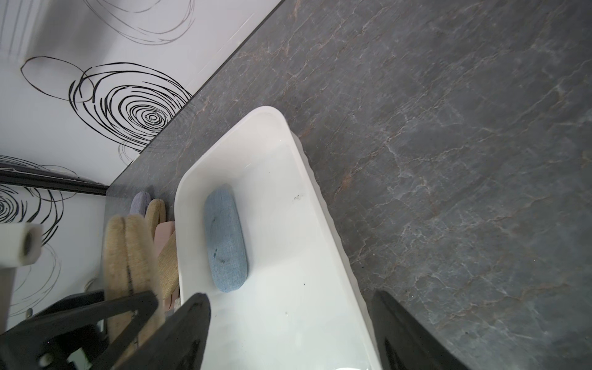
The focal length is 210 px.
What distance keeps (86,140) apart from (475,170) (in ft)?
3.050

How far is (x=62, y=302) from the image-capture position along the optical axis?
199 millimetres

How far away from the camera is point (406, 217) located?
22.5 cm

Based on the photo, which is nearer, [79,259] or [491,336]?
[491,336]

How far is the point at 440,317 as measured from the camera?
7.68 inches

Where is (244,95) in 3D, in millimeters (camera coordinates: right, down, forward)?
(-94, -170, 422)

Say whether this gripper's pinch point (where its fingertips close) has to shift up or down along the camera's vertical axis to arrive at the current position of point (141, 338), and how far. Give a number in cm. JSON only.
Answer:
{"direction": "down", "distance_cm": 6.8}

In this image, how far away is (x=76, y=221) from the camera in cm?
72.7

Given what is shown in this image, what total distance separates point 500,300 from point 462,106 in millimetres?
172

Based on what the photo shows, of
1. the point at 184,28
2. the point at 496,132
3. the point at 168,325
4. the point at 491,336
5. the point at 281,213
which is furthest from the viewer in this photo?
the point at 184,28

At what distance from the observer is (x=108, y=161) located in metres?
0.734

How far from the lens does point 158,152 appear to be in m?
0.594

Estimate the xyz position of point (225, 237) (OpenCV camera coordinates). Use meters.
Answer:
(-0.102, 0.078, 0.327)

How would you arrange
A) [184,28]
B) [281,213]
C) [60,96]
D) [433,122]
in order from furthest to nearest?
1. [60,96]
2. [184,28]
3. [281,213]
4. [433,122]

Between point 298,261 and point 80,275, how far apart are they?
827 mm

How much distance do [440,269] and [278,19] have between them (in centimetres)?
46.1

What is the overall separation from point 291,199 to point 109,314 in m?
0.216

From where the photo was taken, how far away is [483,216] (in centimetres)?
19.1

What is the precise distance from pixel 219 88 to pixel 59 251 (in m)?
0.739

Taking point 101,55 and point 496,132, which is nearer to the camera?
point 496,132

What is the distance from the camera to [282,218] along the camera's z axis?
12.14 inches

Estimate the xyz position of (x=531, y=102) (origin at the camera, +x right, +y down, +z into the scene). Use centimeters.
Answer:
(21.8, -6.9, 18.7)

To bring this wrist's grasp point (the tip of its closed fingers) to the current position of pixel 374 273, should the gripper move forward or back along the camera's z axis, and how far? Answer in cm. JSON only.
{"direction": "forward", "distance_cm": 13.7}

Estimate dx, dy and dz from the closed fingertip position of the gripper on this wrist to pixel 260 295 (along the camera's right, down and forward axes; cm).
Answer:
(-4.5, 10.1, 20.9)

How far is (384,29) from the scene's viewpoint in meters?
0.278

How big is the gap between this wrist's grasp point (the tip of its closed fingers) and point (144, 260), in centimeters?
16.0
